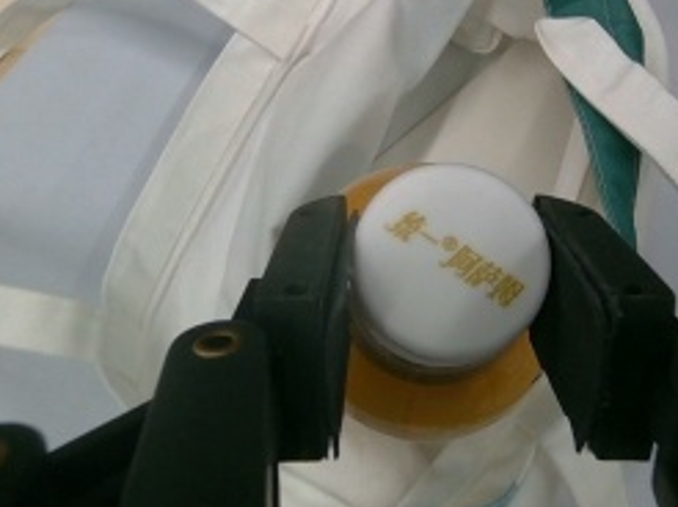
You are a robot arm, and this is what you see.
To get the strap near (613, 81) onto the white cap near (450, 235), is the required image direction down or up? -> down
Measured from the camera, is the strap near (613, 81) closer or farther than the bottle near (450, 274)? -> farther
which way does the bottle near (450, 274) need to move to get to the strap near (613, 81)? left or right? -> right
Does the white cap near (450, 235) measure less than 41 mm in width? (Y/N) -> Y
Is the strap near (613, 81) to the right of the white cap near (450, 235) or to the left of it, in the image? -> right
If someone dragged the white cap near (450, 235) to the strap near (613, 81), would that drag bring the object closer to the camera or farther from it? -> farther
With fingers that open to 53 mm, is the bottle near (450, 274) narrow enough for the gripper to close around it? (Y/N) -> Y
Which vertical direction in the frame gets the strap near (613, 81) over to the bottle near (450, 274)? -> down
